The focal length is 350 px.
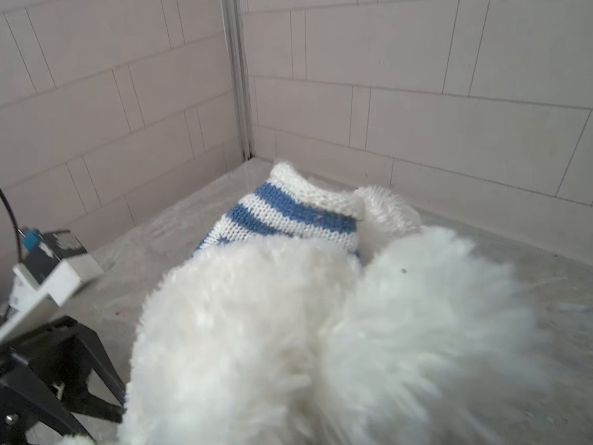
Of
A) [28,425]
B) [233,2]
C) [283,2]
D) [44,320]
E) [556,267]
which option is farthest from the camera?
[233,2]

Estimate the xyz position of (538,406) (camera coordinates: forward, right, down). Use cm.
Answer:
(45.1, 24.4, 18.1)

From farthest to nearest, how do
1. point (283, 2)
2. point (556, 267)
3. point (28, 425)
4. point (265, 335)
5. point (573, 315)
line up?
point (283, 2) → point (556, 267) → point (573, 315) → point (28, 425) → point (265, 335)

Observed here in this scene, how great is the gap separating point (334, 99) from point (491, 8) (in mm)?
277

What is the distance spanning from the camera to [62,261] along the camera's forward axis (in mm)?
203

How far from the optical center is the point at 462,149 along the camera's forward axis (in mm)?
668

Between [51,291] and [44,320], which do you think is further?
[44,320]

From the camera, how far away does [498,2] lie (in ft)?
1.825

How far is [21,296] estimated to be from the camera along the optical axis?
21.3cm

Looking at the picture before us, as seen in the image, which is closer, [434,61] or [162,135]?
[434,61]

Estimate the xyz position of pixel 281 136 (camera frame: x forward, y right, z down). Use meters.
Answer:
(0.907, -0.045, -0.202)

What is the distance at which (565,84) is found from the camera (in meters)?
0.560

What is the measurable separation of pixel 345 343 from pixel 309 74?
76.5cm

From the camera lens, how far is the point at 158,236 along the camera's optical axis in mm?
688

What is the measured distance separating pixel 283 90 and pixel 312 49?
119 millimetres

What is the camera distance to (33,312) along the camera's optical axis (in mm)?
206

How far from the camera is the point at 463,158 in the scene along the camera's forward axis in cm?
67.7

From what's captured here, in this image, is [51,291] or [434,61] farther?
[434,61]

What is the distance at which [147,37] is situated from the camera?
2.245 feet

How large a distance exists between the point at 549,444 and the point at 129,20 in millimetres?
853

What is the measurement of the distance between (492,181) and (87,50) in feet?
2.470

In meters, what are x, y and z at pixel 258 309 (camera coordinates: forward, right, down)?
(0.079, -0.009, 0.018)

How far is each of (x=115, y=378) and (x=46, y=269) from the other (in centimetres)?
10.2
